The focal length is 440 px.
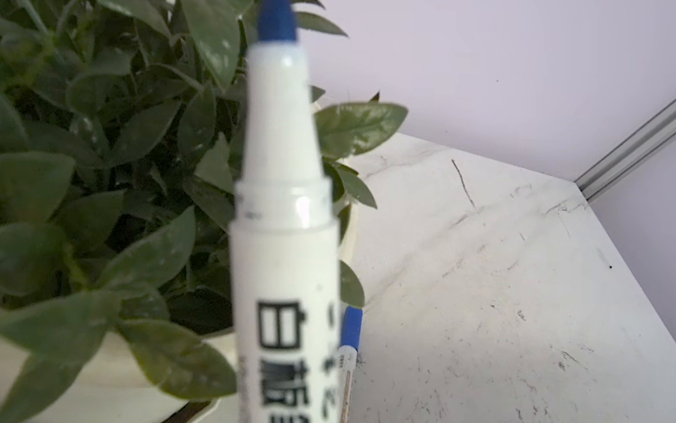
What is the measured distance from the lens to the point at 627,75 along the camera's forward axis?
60.4cm

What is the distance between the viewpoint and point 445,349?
0.368 metres

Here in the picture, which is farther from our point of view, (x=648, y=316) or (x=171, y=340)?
(x=648, y=316)

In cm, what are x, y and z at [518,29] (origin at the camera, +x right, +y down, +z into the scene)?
(18.7, -17.7, 50.5)

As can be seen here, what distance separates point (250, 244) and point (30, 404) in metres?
0.060

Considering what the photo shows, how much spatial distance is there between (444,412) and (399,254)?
0.435 feet

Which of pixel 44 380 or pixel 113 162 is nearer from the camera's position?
pixel 44 380

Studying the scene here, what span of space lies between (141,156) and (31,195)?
0.039 meters

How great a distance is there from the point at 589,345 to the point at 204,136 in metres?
0.486

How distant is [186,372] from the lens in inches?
3.34

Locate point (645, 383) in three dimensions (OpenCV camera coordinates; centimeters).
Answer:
(32.5, 17.3, 49.0)

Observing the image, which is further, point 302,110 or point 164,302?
point 164,302

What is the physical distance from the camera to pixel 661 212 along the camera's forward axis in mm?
679

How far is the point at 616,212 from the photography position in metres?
0.732

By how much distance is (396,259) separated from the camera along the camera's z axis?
0.403 metres

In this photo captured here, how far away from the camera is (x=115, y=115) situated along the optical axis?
124mm

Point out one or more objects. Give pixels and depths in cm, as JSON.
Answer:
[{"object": "blue-tipped pen", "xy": [286, 300], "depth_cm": 4.9}]

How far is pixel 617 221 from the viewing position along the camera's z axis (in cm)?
72.8
